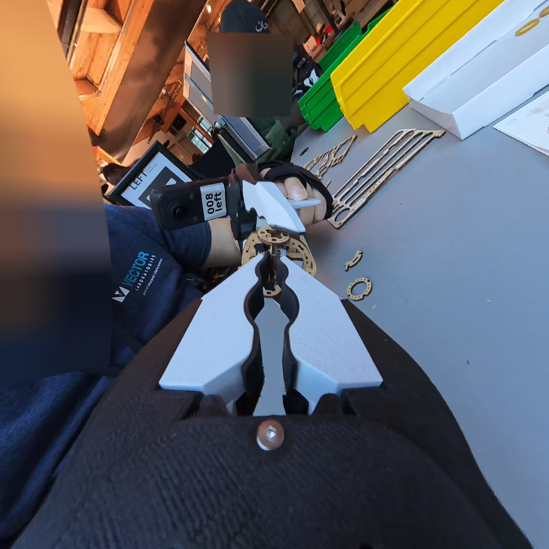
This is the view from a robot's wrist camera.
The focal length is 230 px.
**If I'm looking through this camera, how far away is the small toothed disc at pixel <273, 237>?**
Estimated at 16 cm.

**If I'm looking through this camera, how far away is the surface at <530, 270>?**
Estimated at 14 cm.

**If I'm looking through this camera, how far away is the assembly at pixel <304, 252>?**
Estimated at 16 cm.

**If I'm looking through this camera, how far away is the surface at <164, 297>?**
Estimated at 34 cm.

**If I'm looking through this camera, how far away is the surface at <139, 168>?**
Estimated at 75 cm.

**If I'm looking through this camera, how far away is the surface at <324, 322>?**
Estimated at 8 cm.

